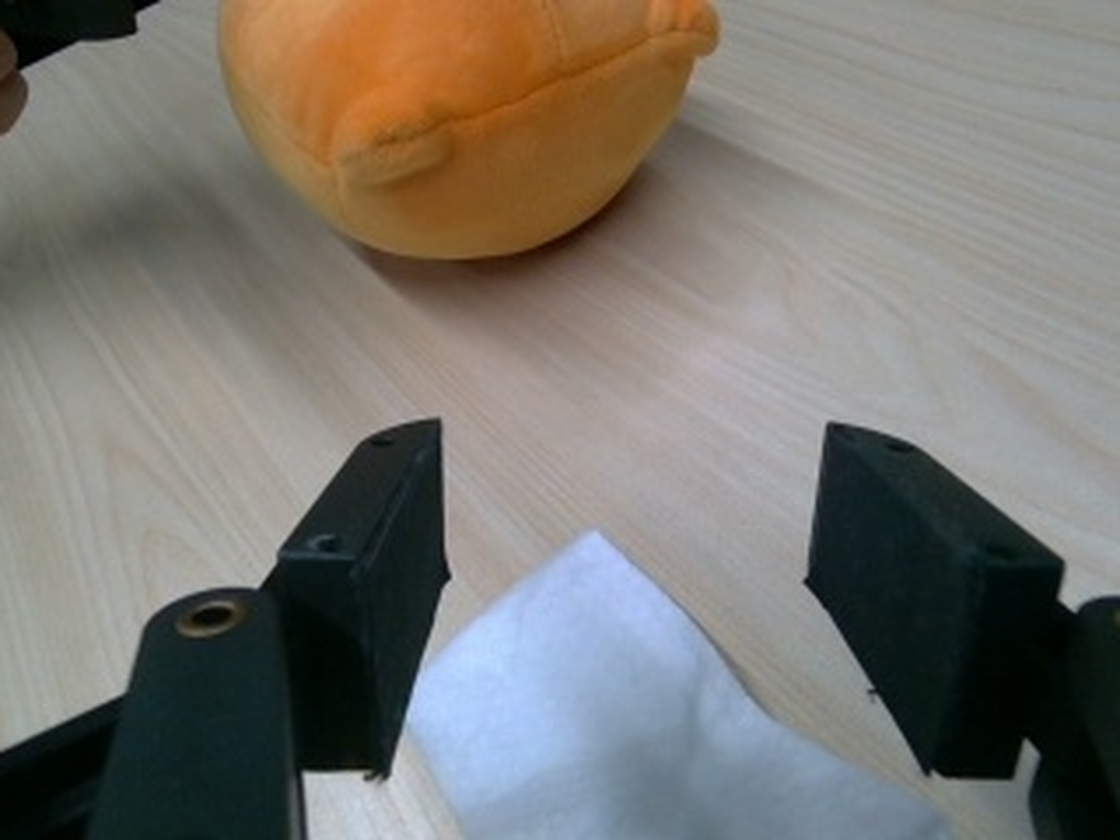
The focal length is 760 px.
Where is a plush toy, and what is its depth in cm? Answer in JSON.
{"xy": [456, 117], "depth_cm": 18.2}
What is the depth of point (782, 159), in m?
0.250
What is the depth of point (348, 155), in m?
0.184
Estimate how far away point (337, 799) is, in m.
0.151
